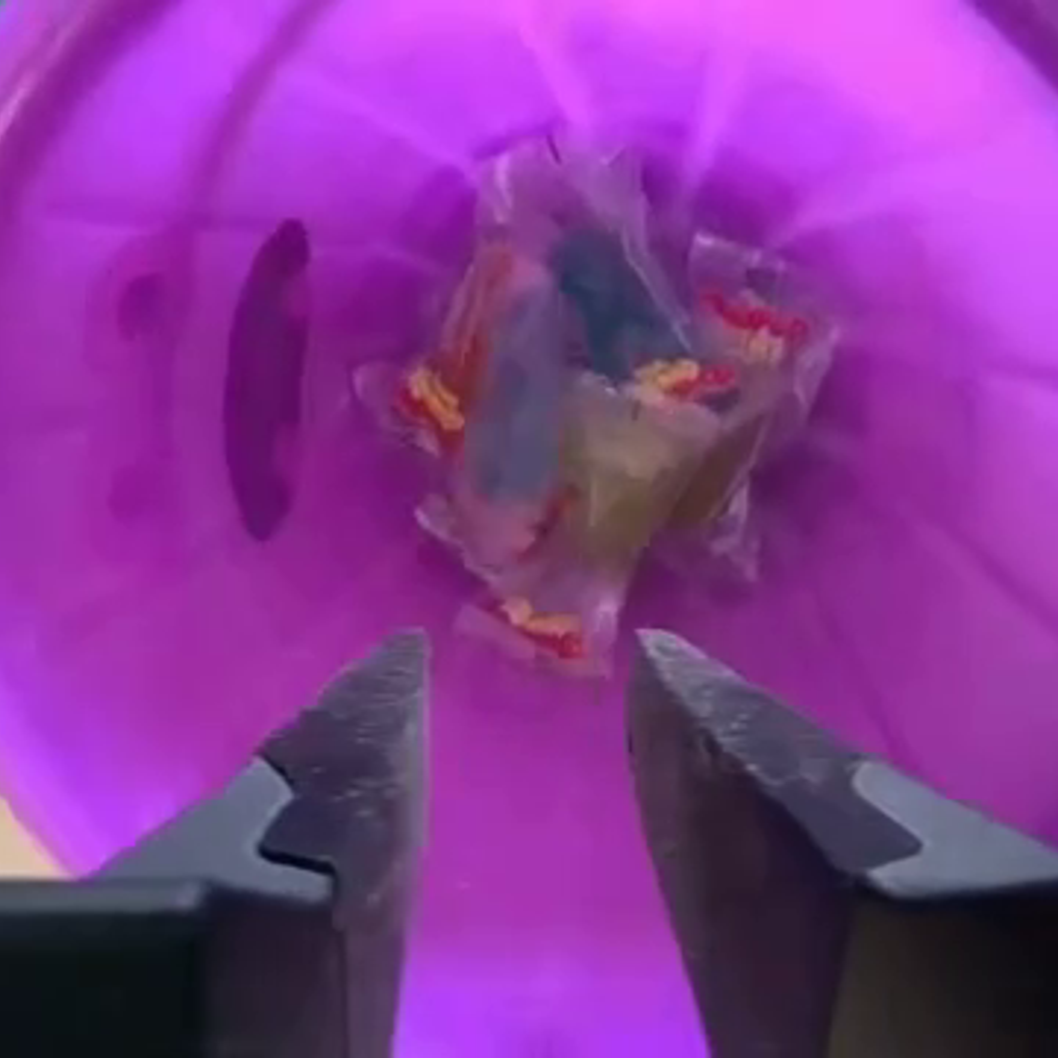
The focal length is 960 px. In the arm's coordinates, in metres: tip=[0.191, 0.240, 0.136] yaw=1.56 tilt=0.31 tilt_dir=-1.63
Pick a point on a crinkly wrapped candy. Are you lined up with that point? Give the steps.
Crinkly wrapped candy: pixel (586, 442)
Going straight down, the gripper lands at: (664, 436)
Gap right in the image ≈ -0.017 m
Gap up in the image ≈ -0.002 m
Image right, in the arm's axes = (cos(yaw), sin(yaw)) = (cos(1.56), sin(1.56)) = (0.011, 1.000)
Image up, in the arm's axes = (-sin(yaw), cos(yaw)) = (-1.000, 0.011)
Move = gap right · image right + gap up · image up = -0.017 · (0.011, 1.000) + (-0.002) · (-1.000, 0.011) = (0.002, -0.017) m
New position = tip + move = (0.191, 0.240) + (0.002, -0.017) = (0.193, 0.223) m
Distance to move = √(0.002² + (-0.017)²) = 0.017 m
Lined up (within 0.02 m)? 0.017 < 0.02, so yes
